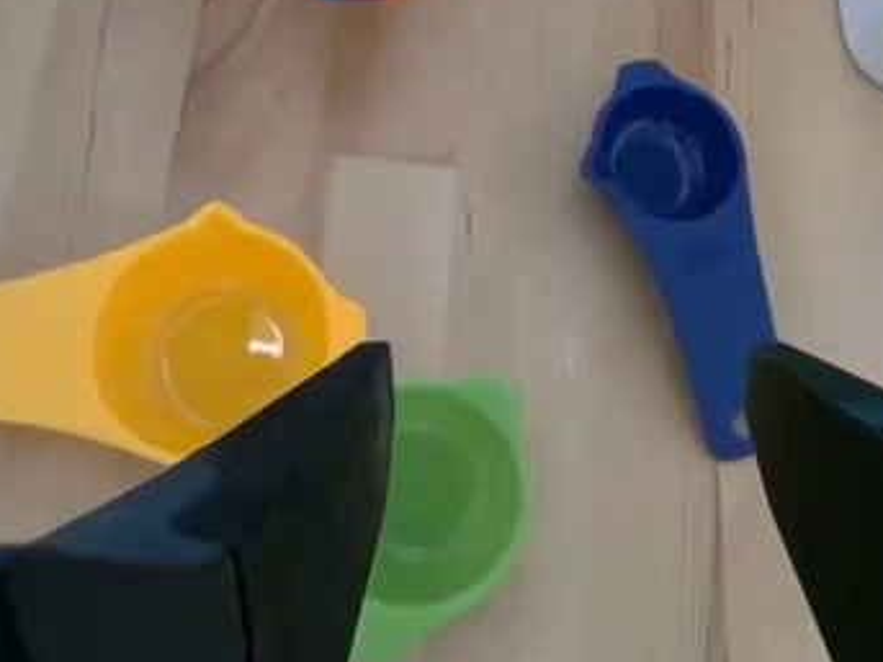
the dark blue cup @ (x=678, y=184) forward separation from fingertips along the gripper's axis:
18.7 cm
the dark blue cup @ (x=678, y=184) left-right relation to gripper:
Right
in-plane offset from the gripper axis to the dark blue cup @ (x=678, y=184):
Right 5.0 cm / down 3.4 cm
